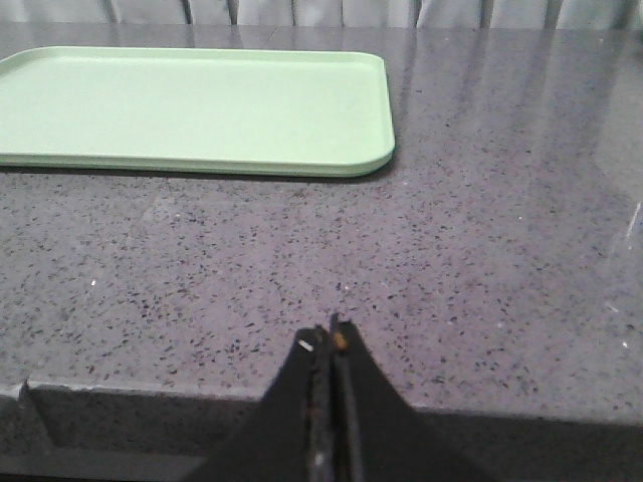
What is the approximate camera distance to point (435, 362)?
18.5 centimetres

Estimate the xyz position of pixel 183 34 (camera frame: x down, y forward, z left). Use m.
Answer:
(-0.257, 0.657, 0.178)

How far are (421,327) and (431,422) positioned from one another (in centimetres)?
4.1

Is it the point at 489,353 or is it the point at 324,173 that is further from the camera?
the point at 324,173

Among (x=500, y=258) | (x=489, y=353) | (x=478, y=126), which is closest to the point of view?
(x=489, y=353)

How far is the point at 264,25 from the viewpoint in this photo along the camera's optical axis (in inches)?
27.78

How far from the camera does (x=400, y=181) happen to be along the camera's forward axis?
12.05 inches

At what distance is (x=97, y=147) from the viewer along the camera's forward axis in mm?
344

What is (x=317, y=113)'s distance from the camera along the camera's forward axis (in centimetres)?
39.9

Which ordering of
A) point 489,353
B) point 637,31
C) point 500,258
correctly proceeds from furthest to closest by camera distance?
1. point 637,31
2. point 500,258
3. point 489,353

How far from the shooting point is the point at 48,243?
0.251 metres

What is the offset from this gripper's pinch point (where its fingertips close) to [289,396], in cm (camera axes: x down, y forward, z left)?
(-0.4, -3.4, 0.8)

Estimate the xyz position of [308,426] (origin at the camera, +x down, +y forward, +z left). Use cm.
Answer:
(2.9, 7.4, 0.1)

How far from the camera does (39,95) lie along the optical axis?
0.431 metres

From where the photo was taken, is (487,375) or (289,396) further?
(487,375)

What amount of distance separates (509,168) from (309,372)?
271mm

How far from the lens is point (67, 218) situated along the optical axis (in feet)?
0.889

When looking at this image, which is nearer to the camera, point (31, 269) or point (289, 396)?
point (289, 396)

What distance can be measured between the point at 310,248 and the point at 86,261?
108 millimetres

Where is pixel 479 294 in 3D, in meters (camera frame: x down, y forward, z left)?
(0.029, 0.217, -0.071)

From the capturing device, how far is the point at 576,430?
0.167m

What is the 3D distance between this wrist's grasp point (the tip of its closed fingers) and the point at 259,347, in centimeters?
8.0

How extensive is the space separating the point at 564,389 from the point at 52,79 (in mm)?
489

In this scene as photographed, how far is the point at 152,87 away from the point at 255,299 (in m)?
0.307

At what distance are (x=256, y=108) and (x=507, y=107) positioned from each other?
0.209 metres

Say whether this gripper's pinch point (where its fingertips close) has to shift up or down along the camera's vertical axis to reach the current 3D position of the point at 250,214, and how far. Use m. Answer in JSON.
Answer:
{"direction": "up", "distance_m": 0.040}

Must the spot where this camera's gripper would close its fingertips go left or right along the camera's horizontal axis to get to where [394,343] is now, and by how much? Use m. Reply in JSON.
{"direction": "right", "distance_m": 0.027}
